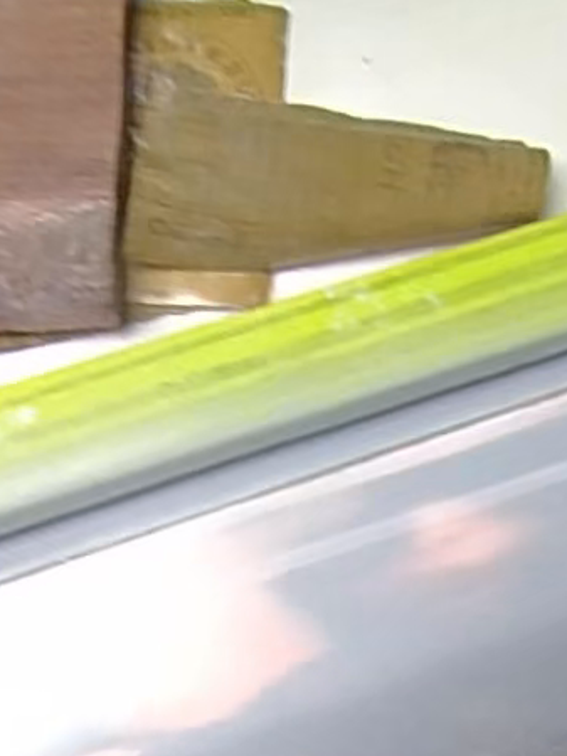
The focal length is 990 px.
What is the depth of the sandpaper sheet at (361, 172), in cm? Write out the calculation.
Edge pixels: (132, 163), (546, 202)
Actual span ~ 15.0 cm
Apparent span = sqrt((546 - 132)**2 + (202 - 163)**2) = 416 px
Distance = focal length * actual span / apparent span = 990 * 15.0 / 416 = 35.7 cm
